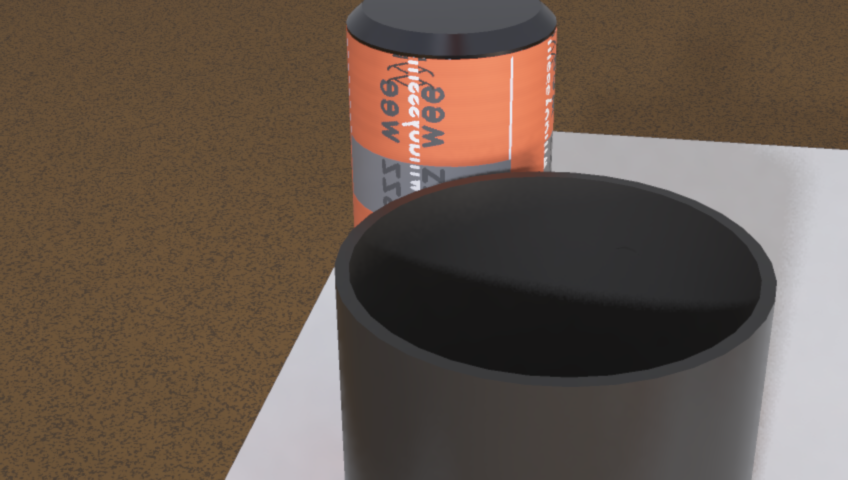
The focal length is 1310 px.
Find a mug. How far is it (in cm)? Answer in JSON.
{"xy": [551, 314], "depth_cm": 32.6}
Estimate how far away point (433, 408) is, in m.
0.243
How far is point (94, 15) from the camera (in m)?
1.739
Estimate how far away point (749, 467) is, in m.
0.271
